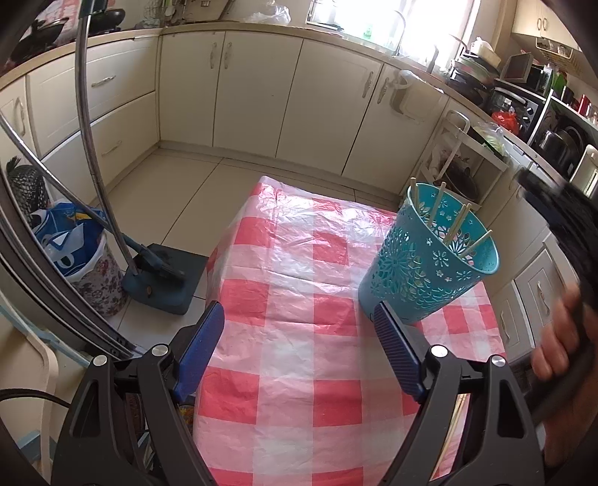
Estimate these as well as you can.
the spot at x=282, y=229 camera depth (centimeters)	34.5
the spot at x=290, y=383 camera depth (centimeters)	20.6
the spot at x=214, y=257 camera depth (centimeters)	36.3
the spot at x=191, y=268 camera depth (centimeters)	70.6
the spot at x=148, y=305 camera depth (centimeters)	58.8
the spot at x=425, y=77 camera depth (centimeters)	73.8
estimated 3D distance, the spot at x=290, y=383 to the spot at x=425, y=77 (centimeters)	121.5
